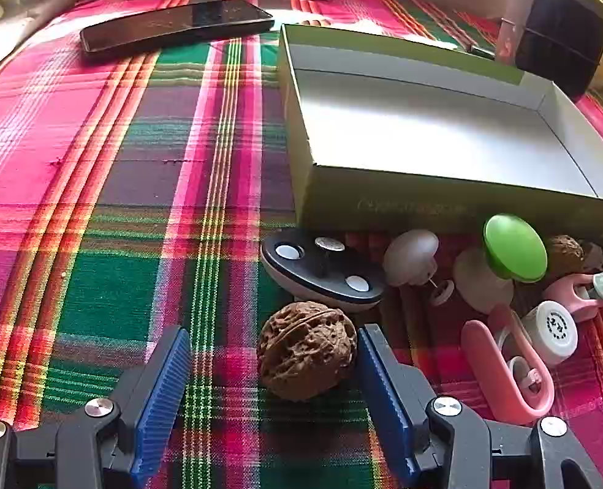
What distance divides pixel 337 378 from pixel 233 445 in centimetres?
4.0

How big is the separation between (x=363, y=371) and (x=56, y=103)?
0.234 m

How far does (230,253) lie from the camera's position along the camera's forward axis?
14.8cm

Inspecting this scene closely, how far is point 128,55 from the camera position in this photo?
0.767 feet

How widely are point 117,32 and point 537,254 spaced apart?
0.317m

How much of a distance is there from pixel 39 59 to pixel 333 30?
23.6cm

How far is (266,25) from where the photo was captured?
279mm

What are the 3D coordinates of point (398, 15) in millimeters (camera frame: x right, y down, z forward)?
(122, -274, 385)

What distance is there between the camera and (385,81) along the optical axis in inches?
9.91

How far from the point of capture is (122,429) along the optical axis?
6.8cm

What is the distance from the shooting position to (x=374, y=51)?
0.235 m

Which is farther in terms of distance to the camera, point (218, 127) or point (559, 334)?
point (218, 127)

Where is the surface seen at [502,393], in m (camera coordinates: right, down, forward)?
(0.074, 0.054, 0.116)

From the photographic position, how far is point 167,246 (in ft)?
0.478

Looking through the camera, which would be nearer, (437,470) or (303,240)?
(437,470)

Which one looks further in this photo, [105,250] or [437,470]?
[105,250]

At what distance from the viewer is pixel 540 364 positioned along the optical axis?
0.387 feet
